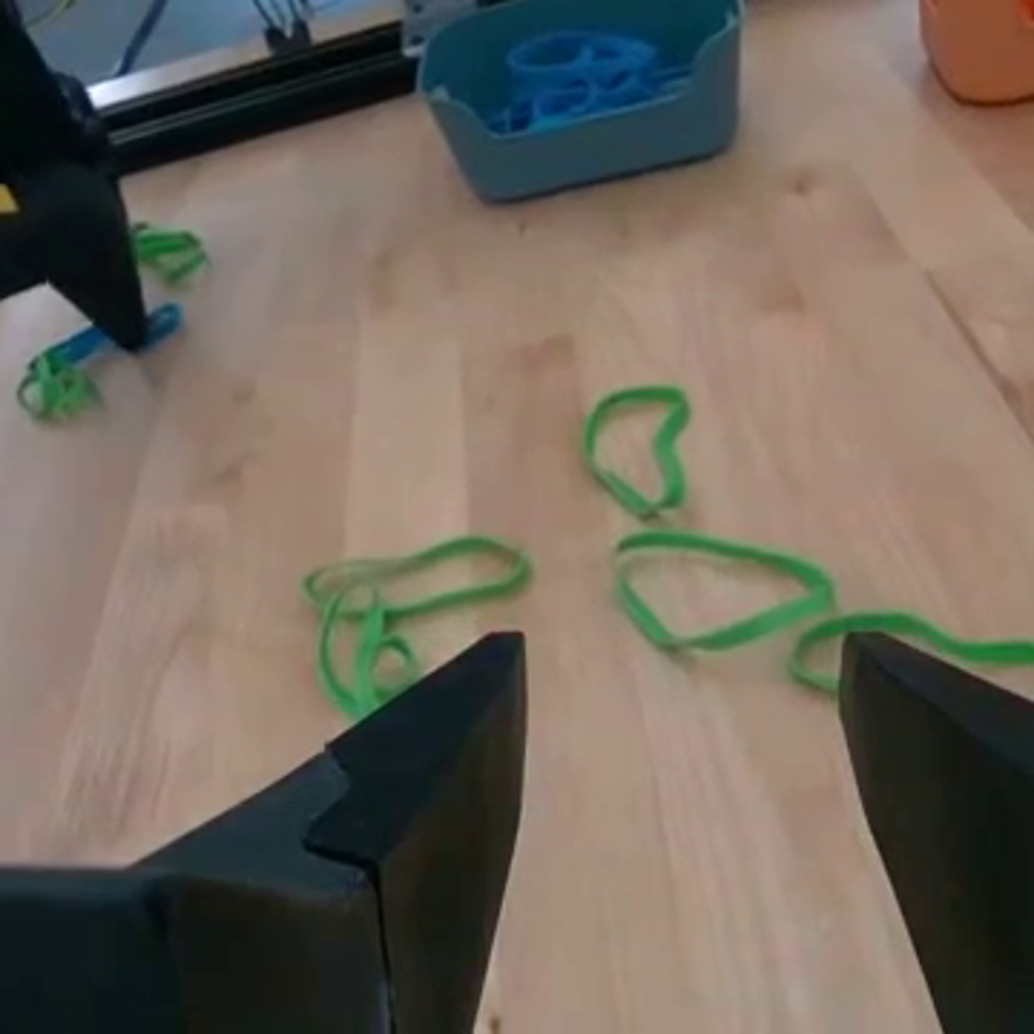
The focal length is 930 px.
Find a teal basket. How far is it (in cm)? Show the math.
Pixel: (670, 130)
Edge pixels: (426, 100), (736, 100)
Size in the image = 736 − 426 = 310 px
Real size ≈ 14.3 cm
Depth = focal length × real size ÷ size in the image = 930 × 14.3 ÷ 310 = 42.9 cm
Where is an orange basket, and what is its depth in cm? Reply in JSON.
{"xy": [1015, 47], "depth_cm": 40.2}
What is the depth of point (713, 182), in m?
0.437
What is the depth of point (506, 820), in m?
0.093
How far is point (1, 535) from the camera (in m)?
0.380
